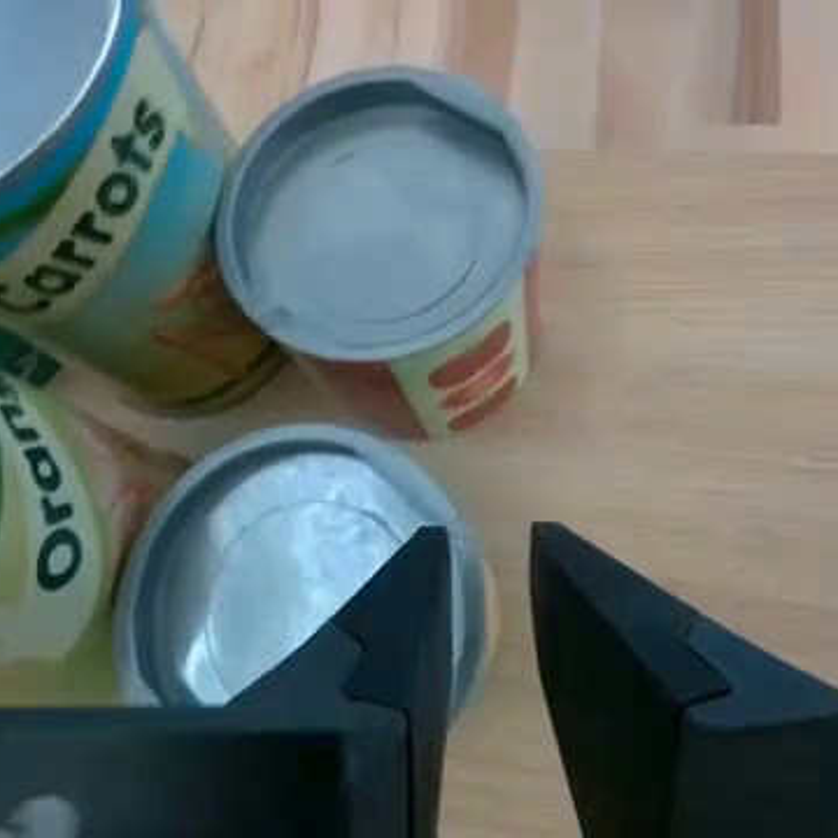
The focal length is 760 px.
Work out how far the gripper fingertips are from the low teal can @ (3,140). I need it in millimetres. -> The gap between the jaw tips and the low teal can @ (3,140) is about 93 millimetres.
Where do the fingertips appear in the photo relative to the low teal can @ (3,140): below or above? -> The fingertips appear below the low teal can @ (3,140) in the photo.
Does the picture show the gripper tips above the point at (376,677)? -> Yes.
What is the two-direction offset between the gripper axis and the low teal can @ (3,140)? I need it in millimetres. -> To line the gripper up with the low teal can @ (3,140) in its own frame, it should move 71 millimetres to the left and 57 millimetres up.
